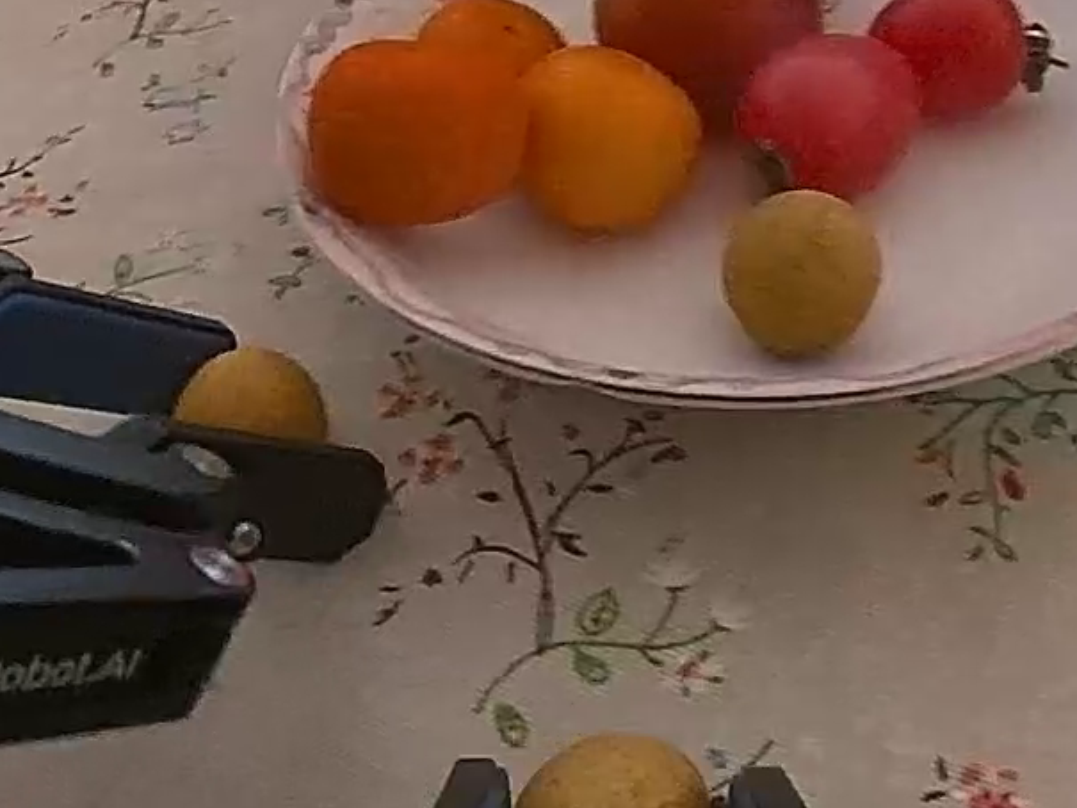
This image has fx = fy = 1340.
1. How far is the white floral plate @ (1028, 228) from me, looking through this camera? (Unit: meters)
About 0.222 m.
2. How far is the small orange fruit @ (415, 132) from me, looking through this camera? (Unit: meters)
About 0.206 m.
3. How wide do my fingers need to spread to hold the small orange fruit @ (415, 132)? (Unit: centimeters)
About 3.7 cm.
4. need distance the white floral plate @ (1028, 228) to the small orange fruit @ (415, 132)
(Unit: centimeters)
About 10.6 cm.
